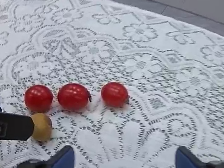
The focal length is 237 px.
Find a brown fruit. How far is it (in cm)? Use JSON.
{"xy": [43, 127], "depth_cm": 21.9}
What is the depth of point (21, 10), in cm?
42.7
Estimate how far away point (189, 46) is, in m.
0.380
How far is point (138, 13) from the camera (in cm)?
44.4
